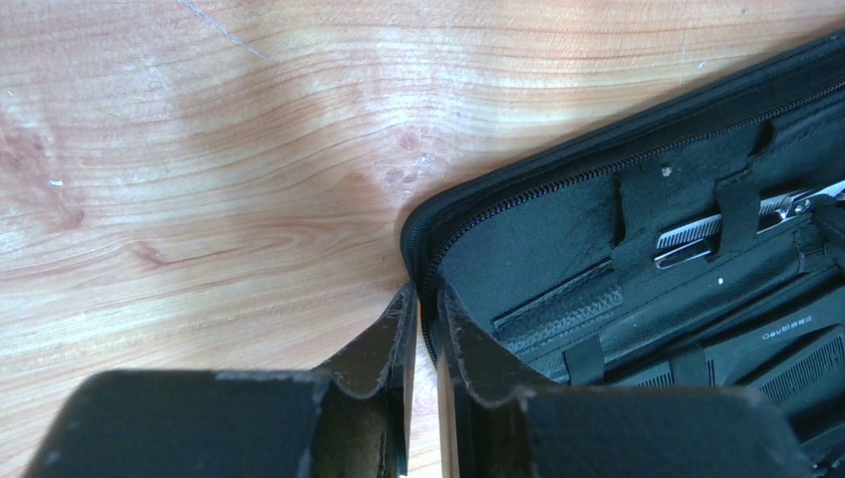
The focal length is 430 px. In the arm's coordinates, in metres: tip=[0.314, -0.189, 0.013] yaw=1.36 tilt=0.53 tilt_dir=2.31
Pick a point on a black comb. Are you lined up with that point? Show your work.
Black comb: at (797, 360)
Spot straight below the gripper: (425, 291)
Error right in the picture ≈ 0.204 m
Error up in the picture ≈ -0.072 m
Picture right, in the arm's axes = (cos(yaw), sin(yaw)) = (cos(1.36), sin(1.36)) = (0.209, 0.978)
Picture up, in the arm's axes = (-sin(yaw), cos(yaw)) = (-0.978, 0.209)
Move = error right × picture right + error up × picture up = 0.204 × (0.209, 0.978) + (-0.072) × (-0.978, 0.209) = (0.113, 0.184) m
Target = tip + move = (0.314, -0.189) + (0.113, 0.184) = (0.427, -0.005) m
Distance to move = √(0.113² + 0.184²) = 0.216 m
Lined up (within 0.02 m)? 0.216 ≥ 0.02, so no
